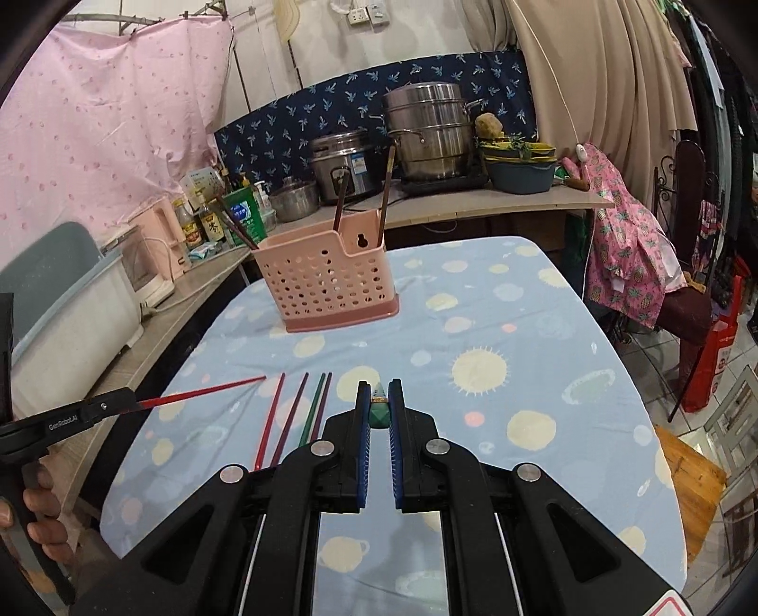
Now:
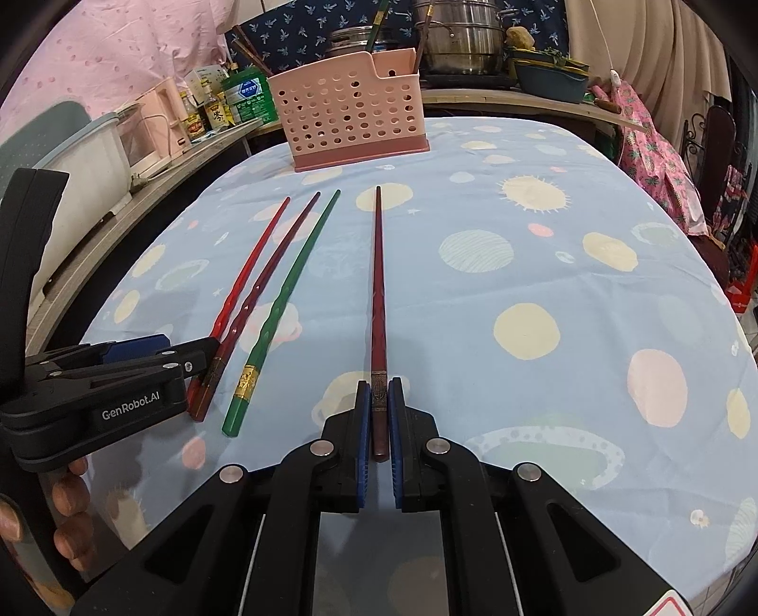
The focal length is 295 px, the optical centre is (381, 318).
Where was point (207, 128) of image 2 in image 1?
[204, 239]
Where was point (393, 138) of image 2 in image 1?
[366, 306]
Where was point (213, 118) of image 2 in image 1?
[209, 229]
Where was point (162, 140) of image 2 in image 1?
[163, 260]
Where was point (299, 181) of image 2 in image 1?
[291, 349]
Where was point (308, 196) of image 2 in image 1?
[299, 376]
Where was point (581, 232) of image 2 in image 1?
[509, 414]
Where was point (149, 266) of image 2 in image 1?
[174, 415]
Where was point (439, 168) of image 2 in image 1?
[404, 345]
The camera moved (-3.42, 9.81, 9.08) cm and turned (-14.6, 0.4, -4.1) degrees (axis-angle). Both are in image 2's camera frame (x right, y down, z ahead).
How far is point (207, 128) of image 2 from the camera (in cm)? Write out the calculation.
Match in image 1: (204, 239)
Lens distortion: too large to triangulate
Estimated depth ≈ 80.6 cm
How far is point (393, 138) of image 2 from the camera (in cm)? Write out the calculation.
Match in image 1: (366, 306)
Lens distortion: too large to triangulate
Estimated depth ≈ 31.5 cm
